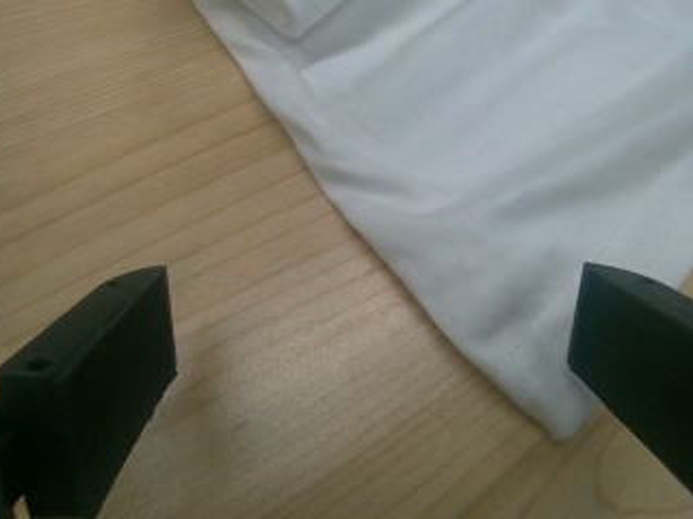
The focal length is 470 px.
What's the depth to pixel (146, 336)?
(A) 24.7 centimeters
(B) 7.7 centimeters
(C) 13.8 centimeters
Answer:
B
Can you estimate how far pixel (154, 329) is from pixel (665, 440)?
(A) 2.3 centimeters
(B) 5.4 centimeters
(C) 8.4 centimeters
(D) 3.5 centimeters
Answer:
C
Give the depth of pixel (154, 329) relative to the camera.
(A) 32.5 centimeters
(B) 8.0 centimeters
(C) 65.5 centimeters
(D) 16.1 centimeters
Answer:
B
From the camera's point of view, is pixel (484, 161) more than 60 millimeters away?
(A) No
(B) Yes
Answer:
B
